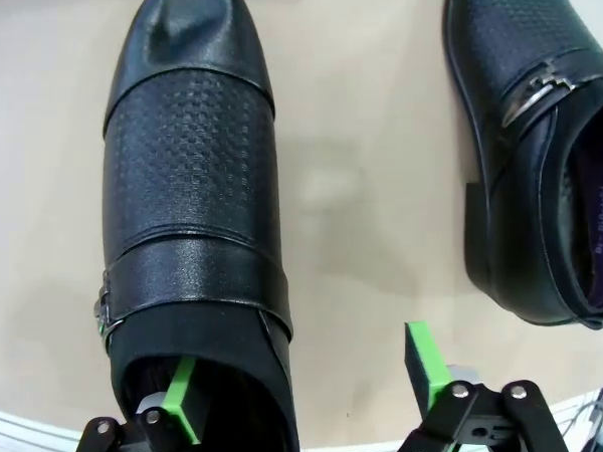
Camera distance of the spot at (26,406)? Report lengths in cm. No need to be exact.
19cm

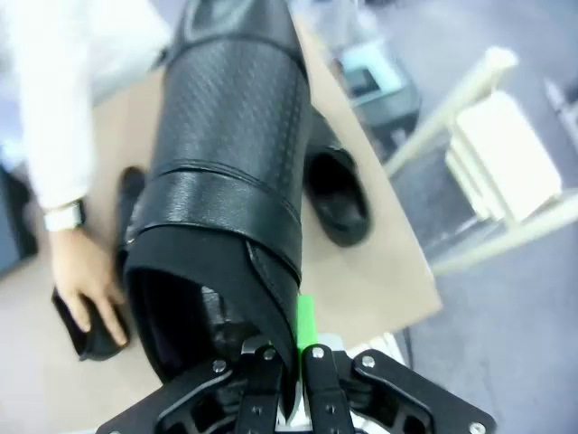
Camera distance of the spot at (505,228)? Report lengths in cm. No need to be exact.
127cm

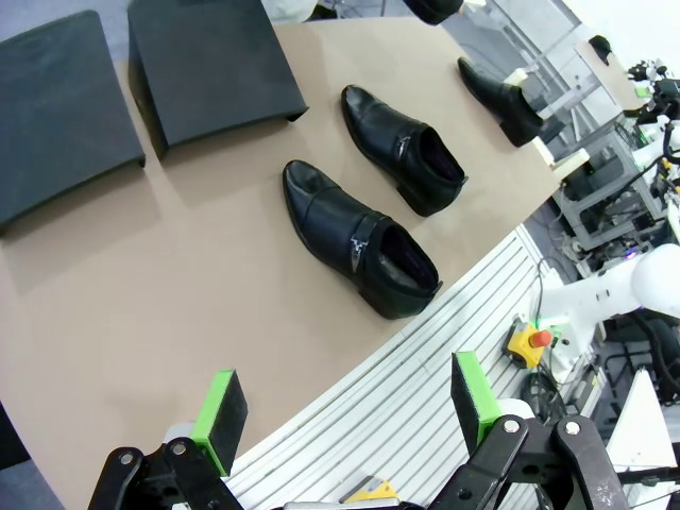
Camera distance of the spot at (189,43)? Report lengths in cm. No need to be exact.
44cm

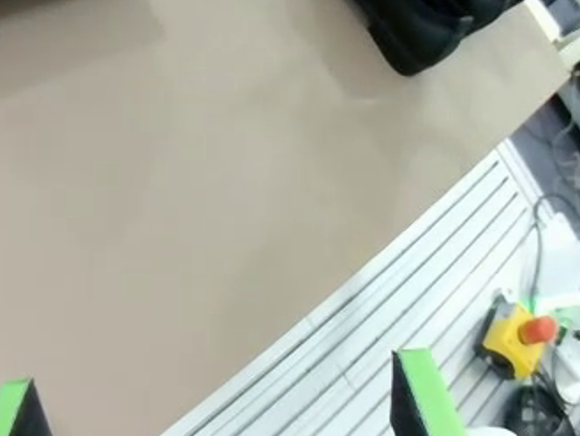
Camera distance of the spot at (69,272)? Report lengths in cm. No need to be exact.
46cm

